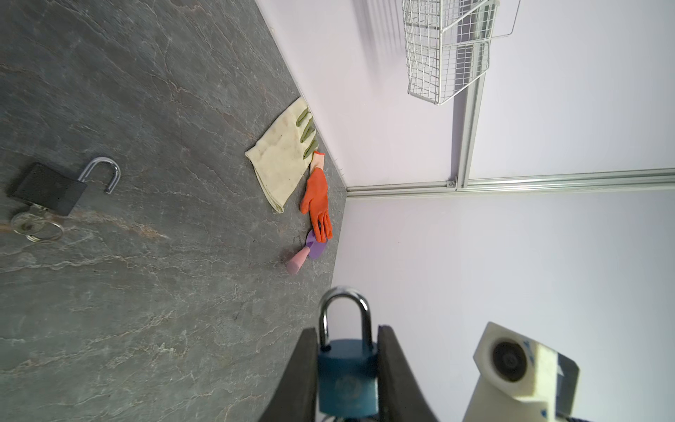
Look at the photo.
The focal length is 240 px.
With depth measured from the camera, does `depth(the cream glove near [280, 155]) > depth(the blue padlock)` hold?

Yes.

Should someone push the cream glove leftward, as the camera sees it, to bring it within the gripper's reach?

No.

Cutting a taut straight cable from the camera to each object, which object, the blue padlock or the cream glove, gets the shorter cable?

The blue padlock.

